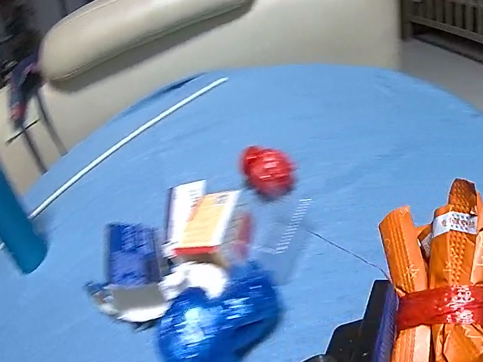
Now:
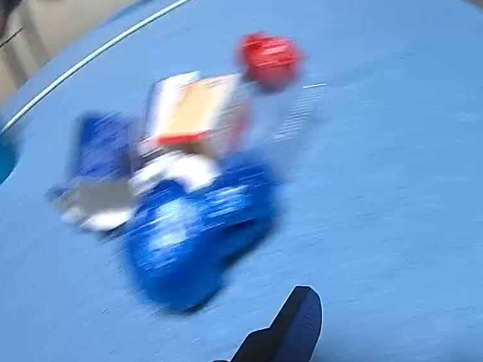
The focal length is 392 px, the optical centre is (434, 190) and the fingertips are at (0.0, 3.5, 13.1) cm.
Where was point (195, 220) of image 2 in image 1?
[214, 322]
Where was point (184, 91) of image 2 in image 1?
[196, 204]
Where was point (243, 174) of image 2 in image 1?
[250, 285]
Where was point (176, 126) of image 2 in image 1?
[192, 239]
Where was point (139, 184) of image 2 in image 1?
[167, 287]
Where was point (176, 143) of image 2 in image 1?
[193, 254]
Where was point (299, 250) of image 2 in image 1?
[300, 341]
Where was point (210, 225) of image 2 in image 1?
[227, 326]
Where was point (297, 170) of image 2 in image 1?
[296, 273]
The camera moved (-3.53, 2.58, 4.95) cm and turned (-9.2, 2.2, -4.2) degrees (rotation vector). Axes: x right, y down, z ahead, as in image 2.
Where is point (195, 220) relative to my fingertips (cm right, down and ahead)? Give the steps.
In image 1: (214, 322)
Lens distortion: too large to triangulate
Estimated depth ~ 17.6 cm
Right of the camera ~ -12.4 cm
Down from the camera ~ 1.5 cm
Offset = (right, down, depth) - fingertips = (-12.4, 1.5, 17.6) - (0.0, 3.5, 13.1) = (-12.4, -2.0, 4.5) cm
Between the fingers? no
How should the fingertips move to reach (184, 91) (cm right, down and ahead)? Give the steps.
In image 1: (196, 204)
Lens distortion: too large to triangulate
Estimated depth ~ 26.4 cm
Right of the camera ~ -20.3 cm
Down from the camera ~ -8.1 cm
Offset = (right, down, depth) - fingertips = (-20.3, -8.1, 26.4) - (0.0, 3.5, 13.1) = (-20.3, -11.6, 13.3) cm
Between the fingers? no
